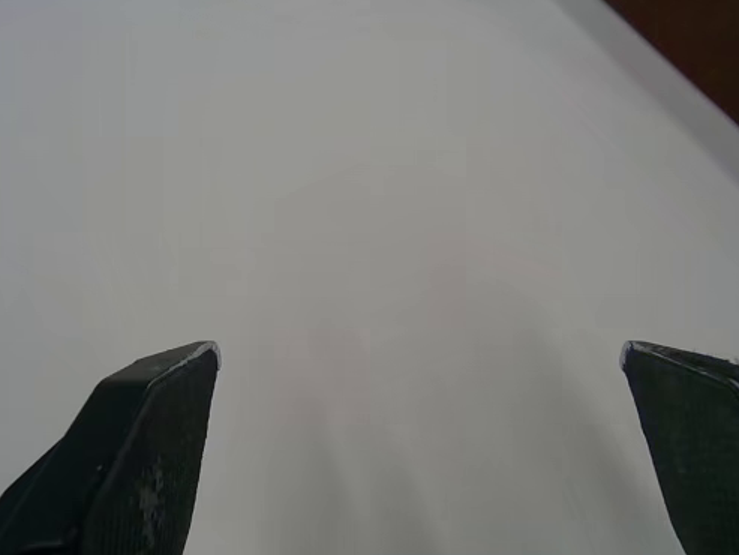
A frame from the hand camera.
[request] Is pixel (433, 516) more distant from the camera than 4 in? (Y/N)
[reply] Y
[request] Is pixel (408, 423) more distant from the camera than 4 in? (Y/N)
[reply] Y
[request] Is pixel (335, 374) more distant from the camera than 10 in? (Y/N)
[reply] N
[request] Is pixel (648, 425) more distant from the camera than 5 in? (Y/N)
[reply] N
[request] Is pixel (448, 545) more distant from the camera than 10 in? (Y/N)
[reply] N
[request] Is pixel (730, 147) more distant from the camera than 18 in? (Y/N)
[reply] N
